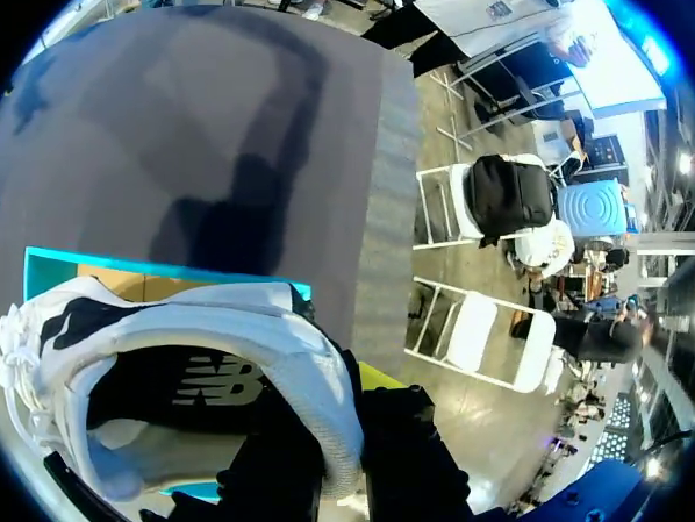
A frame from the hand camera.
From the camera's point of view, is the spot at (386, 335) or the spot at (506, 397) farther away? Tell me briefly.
Looks like the spot at (506, 397).
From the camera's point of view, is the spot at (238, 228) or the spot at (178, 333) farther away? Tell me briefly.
Looks like the spot at (238, 228).
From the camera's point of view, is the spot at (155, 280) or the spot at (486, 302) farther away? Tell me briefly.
Looks like the spot at (486, 302).
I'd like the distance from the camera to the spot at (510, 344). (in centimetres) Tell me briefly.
About 206.9 centimetres.
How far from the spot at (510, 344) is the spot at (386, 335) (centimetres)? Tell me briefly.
~243.3 centimetres
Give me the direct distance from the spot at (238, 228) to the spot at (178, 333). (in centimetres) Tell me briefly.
approx 30.2 centimetres
